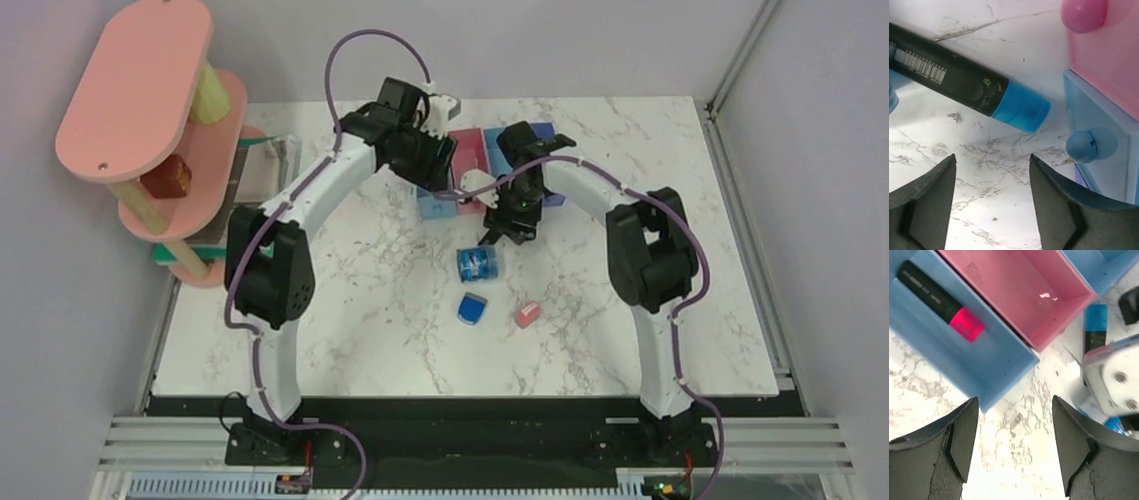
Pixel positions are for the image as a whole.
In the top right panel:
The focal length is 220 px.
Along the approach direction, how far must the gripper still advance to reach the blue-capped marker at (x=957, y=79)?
2.2 cm.
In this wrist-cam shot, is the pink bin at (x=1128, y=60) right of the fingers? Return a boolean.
True
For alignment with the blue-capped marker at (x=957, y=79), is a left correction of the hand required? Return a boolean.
True
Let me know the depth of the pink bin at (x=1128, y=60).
7.4 cm.
